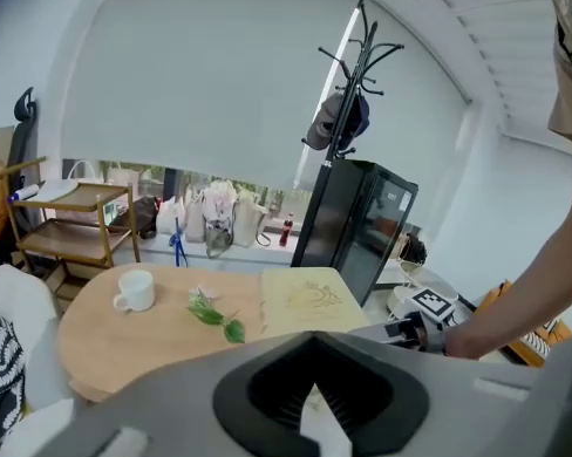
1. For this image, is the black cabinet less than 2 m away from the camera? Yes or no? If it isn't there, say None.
Yes.
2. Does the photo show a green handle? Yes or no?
No.
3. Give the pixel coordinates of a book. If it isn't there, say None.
(x=308, y=299)
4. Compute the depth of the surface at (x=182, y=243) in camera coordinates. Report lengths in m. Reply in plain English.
Roughly 1.011 m from the viewpoint.
